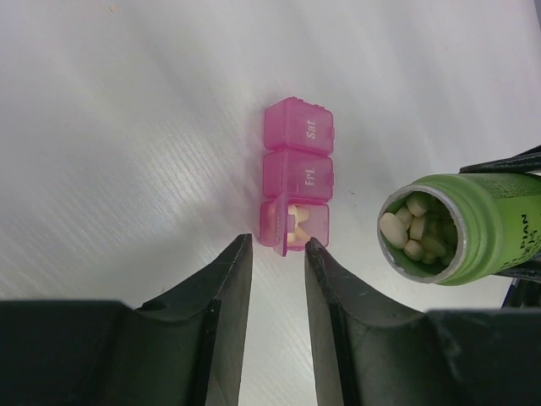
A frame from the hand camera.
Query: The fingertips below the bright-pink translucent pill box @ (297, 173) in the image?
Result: Yes.
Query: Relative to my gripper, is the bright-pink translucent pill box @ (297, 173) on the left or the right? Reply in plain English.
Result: Aligning the TCP with the bright-pink translucent pill box @ (297, 173) requires a shift to the right.
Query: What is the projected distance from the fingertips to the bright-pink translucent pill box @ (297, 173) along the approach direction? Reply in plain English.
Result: Moving straight along its axis, the tool tip reaches the level of the bright-pink translucent pill box @ (297, 173) after 5.0 cm.
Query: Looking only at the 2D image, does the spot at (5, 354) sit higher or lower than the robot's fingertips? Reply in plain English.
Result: In the 2D image, the spot at (5, 354) appears lower than the robot's fingertips.
